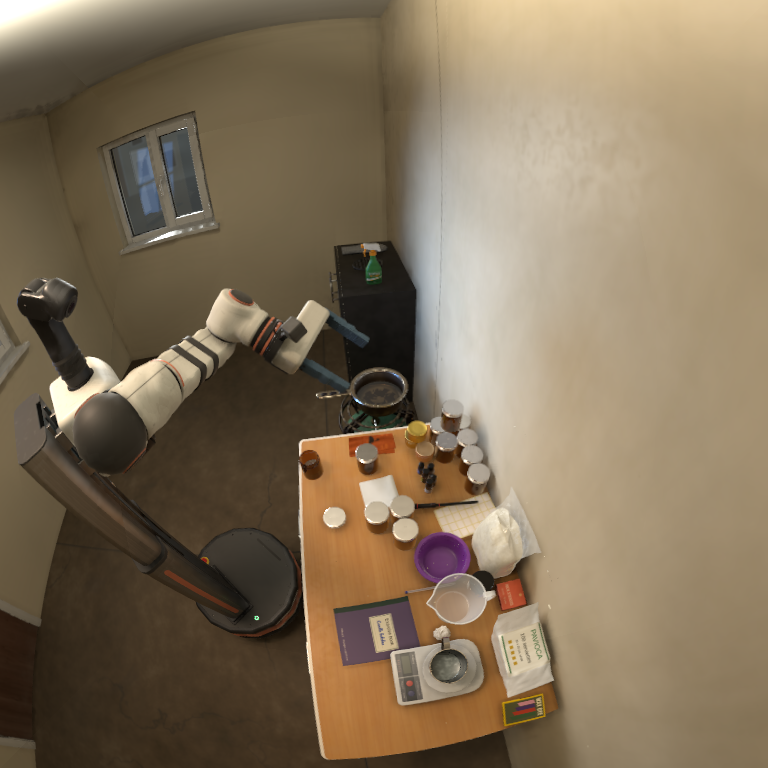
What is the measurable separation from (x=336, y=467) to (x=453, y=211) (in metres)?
0.93

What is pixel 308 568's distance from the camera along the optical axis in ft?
2.88

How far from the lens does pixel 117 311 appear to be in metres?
2.40

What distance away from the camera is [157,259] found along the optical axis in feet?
7.25

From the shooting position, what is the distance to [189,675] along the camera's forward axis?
1.02m

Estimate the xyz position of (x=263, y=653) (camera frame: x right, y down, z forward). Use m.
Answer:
(-0.537, 1.201, 1.160)

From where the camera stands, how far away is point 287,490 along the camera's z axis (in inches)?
71.47

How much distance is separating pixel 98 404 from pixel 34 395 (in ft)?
1.71

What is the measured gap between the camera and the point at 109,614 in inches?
45.56

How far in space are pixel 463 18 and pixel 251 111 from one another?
1.73m

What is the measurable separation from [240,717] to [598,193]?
202.8cm

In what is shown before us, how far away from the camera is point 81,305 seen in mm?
1999

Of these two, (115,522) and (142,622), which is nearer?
(115,522)

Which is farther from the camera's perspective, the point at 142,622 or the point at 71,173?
the point at 71,173

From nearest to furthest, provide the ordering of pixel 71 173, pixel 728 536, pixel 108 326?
pixel 728 536 < pixel 71 173 < pixel 108 326

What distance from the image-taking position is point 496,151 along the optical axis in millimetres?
661

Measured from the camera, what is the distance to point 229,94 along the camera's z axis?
1.54 meters

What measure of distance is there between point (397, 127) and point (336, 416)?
178.4 centimetres

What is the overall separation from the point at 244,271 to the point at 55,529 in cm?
237.4

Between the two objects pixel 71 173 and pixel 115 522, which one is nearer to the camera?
pixel 115 522

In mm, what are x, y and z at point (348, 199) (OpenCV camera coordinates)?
(-252, -1310, 2225)

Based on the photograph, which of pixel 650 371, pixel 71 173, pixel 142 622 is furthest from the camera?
pixel 71 173

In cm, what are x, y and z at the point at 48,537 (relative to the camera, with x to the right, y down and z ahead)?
(-216.3, 98.9, 133.2)
